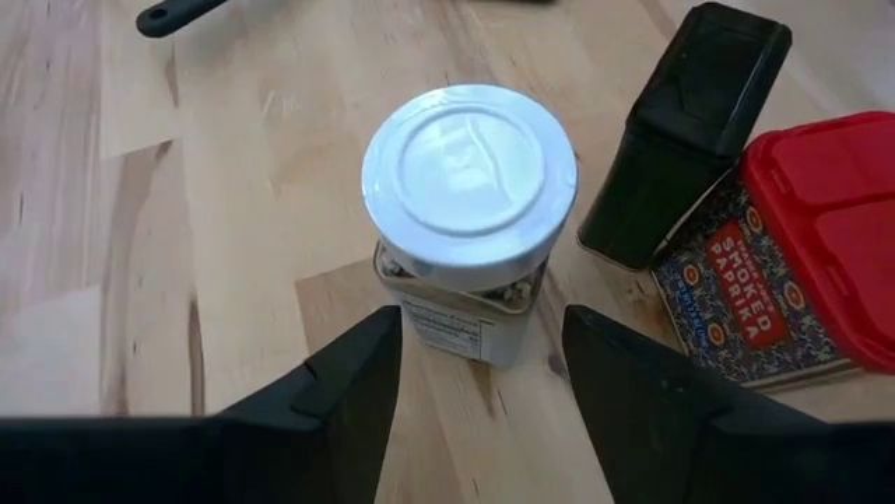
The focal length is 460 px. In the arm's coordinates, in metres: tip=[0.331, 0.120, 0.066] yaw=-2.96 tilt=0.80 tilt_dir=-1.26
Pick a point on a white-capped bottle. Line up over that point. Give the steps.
White-capped bottle: pixel (470, 165)
Where the gripper would land: (501, 384)
Offset right in the image ≈ -0.002 m
Offset up in the image ≈ 0.026 m
Image right, in the arm's axes = (cos(yaw), sin(yaw)) = (cos(-2.96), sin(-2.96)) = (-0.984, -0.181)
Image up, in the arm's axes = (-sin(yaw), cos(yaw)) = (0.181, -0.984)
Move = offset right · image right + offset up · image up = -0.002 · (-0.984, -0.181) + 0.026 · (0.181, -0.984) = (0.007, -0.025) m
Target = tip + move = (0.331, 0.120) + (0.007, -0.025) = (0.338, 0.095) m
Distance to move = √(0.007² + (-0.025)²) = 0.026 m
Already lined up (within 0.02 m)? 0.026 ≥ 0.02, so no
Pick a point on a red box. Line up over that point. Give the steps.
Red box: pixel (797, 252)
Where the gripper would land: (501, 384)
Offset right in the image ≈ 0.076 m
Offset up in the image ≈ 0.019 m
Image right, in the arm's axes = (cos(yaw), sin(yaw)) = (cos(-2.96), sin(-2.96)) = (-0.984, -0.181)
Image up, in the arm's axes = (-sin(yaw), cos(yaw)) = (0.181, -0.984)
Move = offset right · image right + offset up · image up = 0.076 · (-0.984, -0.181) + 0.019 · (0.181, -0.984) = (-0.071, -0.032) m
Target = tip + move = (0.331, 0.120) + (-0.071, -0.032) = (0.260, 0.088) m
Distance to move = √((-0.071)² + (-0.032)²) = 0.078 m
Already lined up (within 0.02 m)? 0.078 ≥ 0.02, so no
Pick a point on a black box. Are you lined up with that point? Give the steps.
Black box: pixel (687, 126)
Where the gripper would land: (501, 384)
Offset right in the image ≈ 0.056 m
Offset up in the image ≈ 0.057 m
Image right, in the arm's axes = (cos(yaw), sin(yaw)) = (cos(-2.96), sin(-2.96)) = (-0.984, -0.181)
Image up, in the arm's axes = (-sin(yaw), cos(yaw)) = (0.181, -0.984)
Move = offset right · image right + offset up · image up = 0.056 · (-0.984, -0.181) + 0.057 · (0.181, -0.984) = (-0.045, -0.066) m
Target = tip + move = (0.331, 0.120) + (-0.045, -0.066) = (0.286, 0.054) m
Distance to move = √((-0.045)² + (-0.066)²) = 0.080 m
Lined up (within 0.02 m)? 0.080 ≥ 0.02, so no
